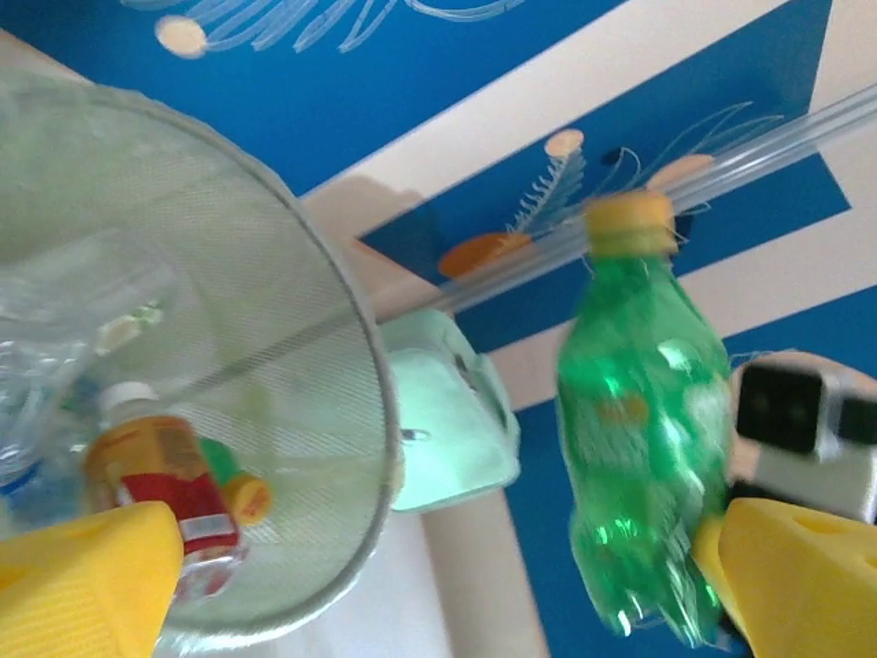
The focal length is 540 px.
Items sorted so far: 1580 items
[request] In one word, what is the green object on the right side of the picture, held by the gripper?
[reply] Bottle
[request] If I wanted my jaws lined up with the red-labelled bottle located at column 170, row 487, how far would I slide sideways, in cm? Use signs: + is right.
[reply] -14.0
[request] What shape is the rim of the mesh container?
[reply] Round, like a circle
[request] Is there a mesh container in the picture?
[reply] Yes, there is a mesh container in view.
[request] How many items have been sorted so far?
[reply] So far, 1580 items have been sorted.
